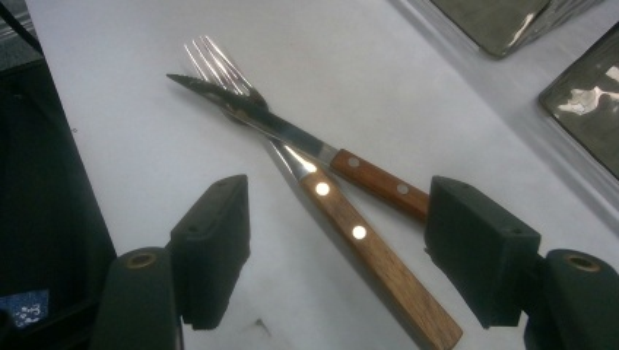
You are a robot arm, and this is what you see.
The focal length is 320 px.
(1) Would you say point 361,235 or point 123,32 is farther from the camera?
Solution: That's point 123,32.
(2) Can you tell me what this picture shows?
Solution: A fork and a serrated knife, both with wooden handles, lie crossed on a white surface between dark gripper fingers, with parts of two shiny dark containers at the upper right.
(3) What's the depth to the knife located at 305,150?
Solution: Looks like 165 millimetres.
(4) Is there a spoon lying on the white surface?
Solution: No, I don't see a spoon.
